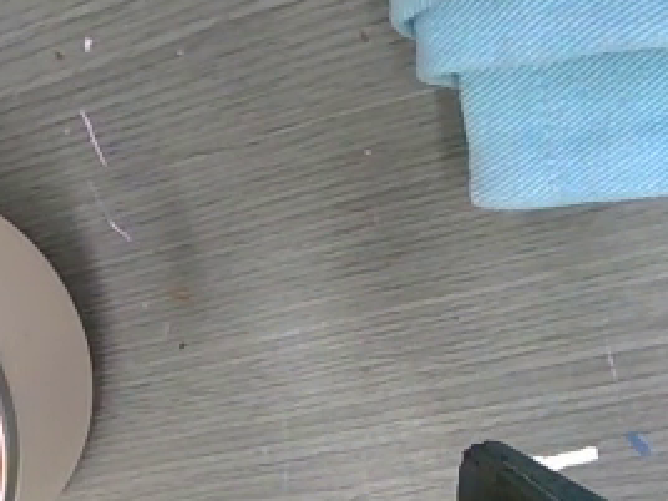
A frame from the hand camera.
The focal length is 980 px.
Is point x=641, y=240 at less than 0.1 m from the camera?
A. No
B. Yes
A. No
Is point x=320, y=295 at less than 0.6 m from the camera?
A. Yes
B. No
A. Yes
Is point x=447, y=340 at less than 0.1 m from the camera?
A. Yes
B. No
B. No
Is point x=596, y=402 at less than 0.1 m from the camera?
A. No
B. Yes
A. No
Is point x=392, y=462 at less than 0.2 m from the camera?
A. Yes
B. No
B. No
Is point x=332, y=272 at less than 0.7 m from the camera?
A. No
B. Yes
B. Yes
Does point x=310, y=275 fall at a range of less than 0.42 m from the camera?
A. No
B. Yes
B. Yes
